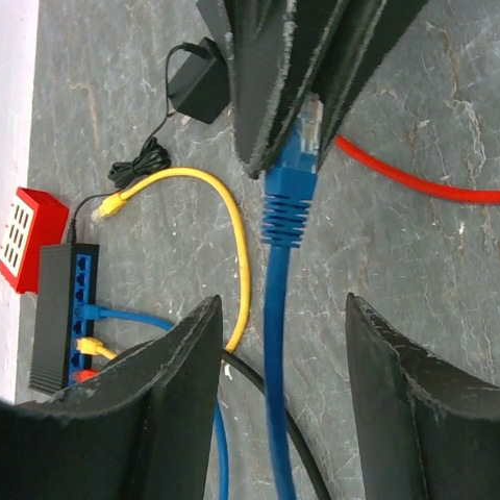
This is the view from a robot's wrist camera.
Query: How far is the blue plug at 304,124 displaced sideways from the gripper fingers?
Result: 0.2 inches to the right
Query: how far ahead of the gripper tips is the blue plug at 304,124 along its axis
Result: approx. 1.1 inches
